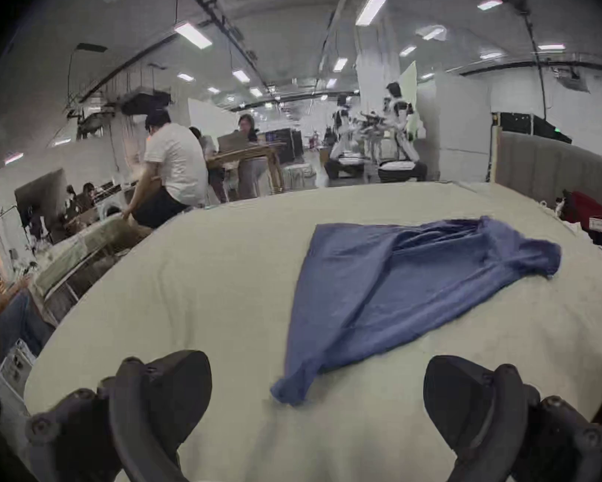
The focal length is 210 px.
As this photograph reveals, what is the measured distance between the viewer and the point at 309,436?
0.15 m

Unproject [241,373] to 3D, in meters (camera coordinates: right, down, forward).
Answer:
(-0.078, 0.164, 0.224)

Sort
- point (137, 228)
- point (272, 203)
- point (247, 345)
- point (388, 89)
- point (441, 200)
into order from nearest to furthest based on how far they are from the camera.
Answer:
point (247, 345), point (441, 200), point (272, 203), point (137, 228), point (388, 89)

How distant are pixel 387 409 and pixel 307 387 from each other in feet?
0.29

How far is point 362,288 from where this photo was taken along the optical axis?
0.32m

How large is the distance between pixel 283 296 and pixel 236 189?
2429mm

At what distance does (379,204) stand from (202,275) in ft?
1.98

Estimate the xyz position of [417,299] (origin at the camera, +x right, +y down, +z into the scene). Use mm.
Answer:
(176, 88, 280)

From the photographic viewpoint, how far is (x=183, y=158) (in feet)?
4.21

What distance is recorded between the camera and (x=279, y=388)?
0.609ft

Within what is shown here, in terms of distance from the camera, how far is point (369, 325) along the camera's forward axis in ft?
0.83

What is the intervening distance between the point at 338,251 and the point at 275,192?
1503 mm

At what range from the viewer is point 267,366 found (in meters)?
0.23

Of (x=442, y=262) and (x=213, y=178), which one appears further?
(x=213, y=178)

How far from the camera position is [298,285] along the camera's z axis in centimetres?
36.3

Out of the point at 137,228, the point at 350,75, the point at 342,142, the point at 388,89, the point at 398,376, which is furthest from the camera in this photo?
the point at 350,75

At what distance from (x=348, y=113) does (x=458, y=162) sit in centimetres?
192.9

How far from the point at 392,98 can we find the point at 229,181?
2524mm

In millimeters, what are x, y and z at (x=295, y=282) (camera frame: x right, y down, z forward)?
(-10, 76, 384)

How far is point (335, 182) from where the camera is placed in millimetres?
3495

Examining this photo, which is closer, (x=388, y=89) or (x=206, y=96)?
(x=388, y=89)

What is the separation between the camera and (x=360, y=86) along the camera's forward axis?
4.59 m

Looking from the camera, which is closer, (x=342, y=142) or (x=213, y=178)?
(x=213, y=178)
